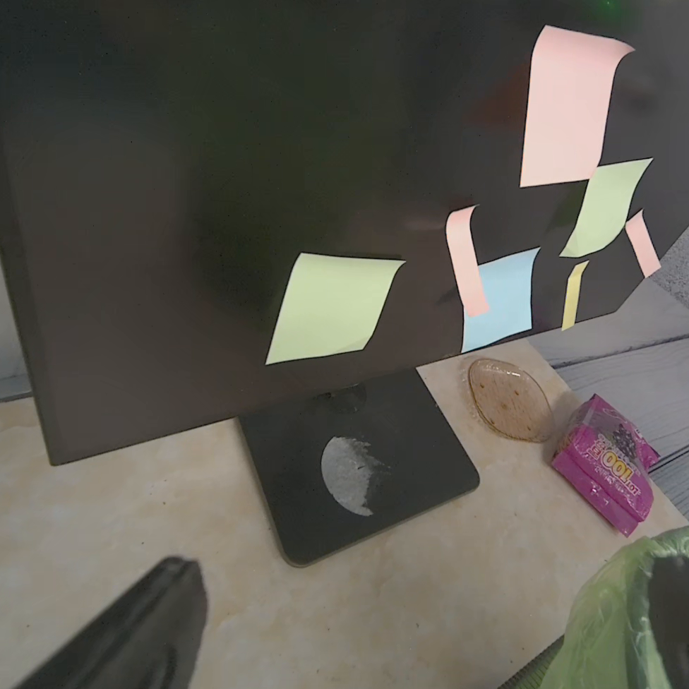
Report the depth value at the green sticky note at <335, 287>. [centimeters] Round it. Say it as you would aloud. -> twenty-nine centimetres
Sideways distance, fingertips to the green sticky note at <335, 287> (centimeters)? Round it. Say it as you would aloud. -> four centimetres left
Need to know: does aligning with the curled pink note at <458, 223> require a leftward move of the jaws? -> no
